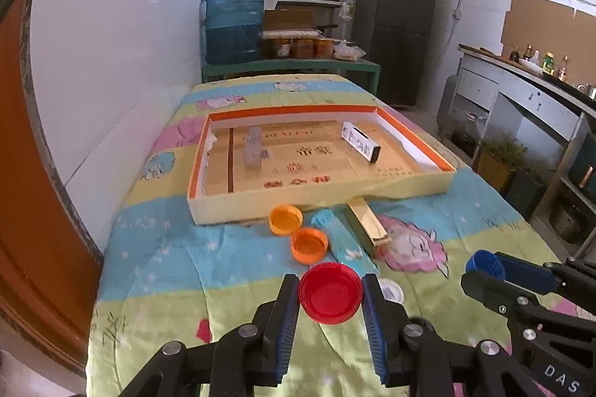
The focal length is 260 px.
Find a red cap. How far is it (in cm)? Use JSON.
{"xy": [328, 289], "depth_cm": 12.5}
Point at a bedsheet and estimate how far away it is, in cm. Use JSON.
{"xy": [175, 280], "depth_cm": 17.5}
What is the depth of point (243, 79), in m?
0.695
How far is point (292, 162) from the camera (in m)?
0.312
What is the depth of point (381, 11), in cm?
154.6
